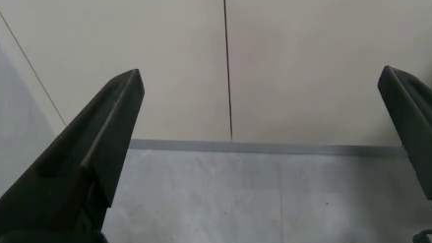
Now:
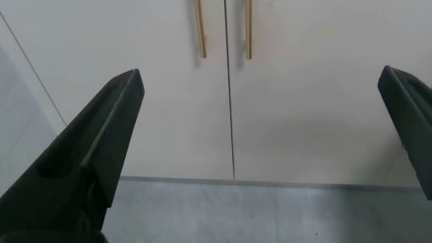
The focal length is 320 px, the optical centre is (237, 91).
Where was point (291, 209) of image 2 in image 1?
[297, 176]
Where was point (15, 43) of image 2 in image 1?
out of view
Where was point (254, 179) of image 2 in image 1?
[255, 140]
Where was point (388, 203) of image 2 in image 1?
[407, 170]
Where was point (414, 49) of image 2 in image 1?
out of view
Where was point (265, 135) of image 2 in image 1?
[268, 79]
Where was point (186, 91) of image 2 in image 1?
[173, 18]
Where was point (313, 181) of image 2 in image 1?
[322, 142]
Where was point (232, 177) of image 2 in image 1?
[230, 138]
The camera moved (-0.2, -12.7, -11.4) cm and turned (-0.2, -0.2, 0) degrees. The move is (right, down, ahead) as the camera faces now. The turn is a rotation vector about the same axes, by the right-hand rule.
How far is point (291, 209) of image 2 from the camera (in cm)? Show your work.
Same point in image 1: (297, 176)
Lens distortion: small
Without the rotation = (297, 176) rotated by (0.2, 0.2, 0) degrees = (298, 175)
Shift in y = 175 − 209 = -34 px
Pixels from centre = 175 − 91 = 84 px
Depth = (focal length × move down − pixels from centre × move ahead) / shift = (320 × (-12.7) − 84 × (-11.4)) / (-34) = (-4064 − (-957.6)) / (-34) = -3106.4 / (-34) = 91.4 cm
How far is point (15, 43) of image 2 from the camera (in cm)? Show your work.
Same point in image 1: out of view, so can't triangulate
Depth ≈ 59.1 cm
